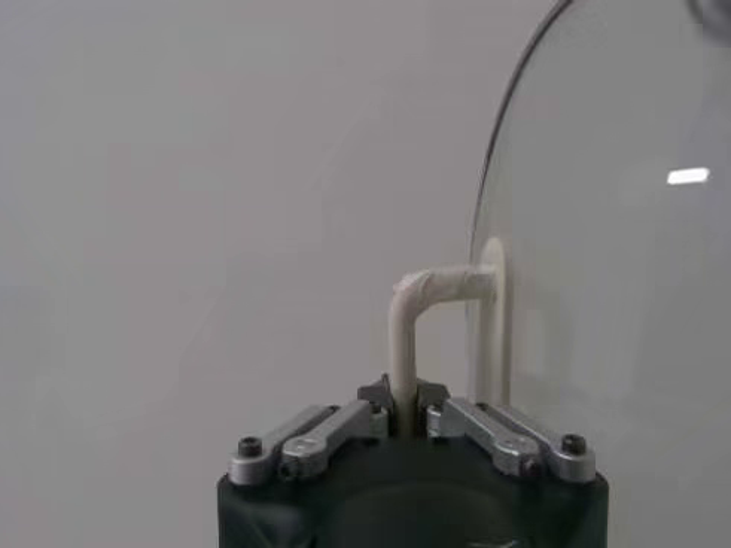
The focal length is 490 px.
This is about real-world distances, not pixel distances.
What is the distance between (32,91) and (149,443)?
0.46 m

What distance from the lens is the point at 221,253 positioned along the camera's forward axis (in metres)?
0.55

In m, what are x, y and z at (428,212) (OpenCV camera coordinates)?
(0.064, -0.063, 0.499)

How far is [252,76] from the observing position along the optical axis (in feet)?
1.78

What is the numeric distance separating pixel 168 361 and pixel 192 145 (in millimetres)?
248

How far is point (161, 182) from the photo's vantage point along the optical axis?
0.57 m

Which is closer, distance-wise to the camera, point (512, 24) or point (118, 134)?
point (512, 24)

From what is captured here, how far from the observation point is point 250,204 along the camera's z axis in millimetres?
542

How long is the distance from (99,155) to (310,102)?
10.77 inches

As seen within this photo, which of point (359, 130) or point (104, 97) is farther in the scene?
point (104, 97)

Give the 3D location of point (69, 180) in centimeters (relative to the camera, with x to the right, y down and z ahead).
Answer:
(-36.3, -11.4, 60.0)

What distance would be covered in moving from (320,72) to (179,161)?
19.1 centimetres

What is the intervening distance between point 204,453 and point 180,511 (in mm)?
76

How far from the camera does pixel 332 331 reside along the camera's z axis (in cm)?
52.0

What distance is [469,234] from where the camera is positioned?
49.0cm

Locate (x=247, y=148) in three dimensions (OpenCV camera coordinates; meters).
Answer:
(-0.130, -0.139, 0.544)

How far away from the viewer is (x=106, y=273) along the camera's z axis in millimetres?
585

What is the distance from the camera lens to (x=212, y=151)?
55.3cm

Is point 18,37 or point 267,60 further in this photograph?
point 18,37

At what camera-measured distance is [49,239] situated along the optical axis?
0.61 m

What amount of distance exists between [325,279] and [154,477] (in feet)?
1.01
